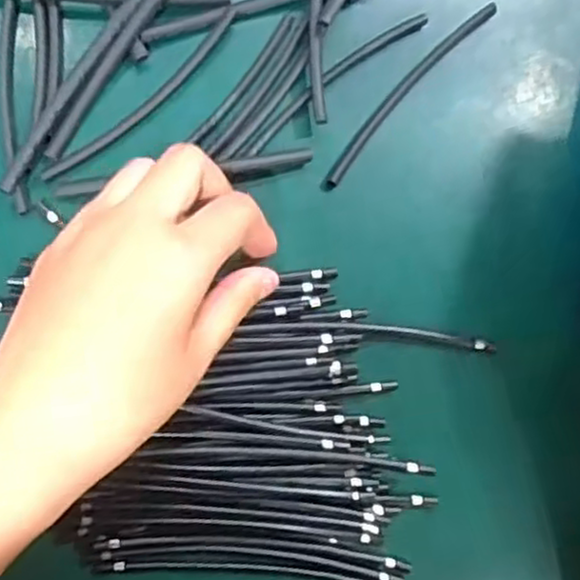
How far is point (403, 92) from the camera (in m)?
0.335
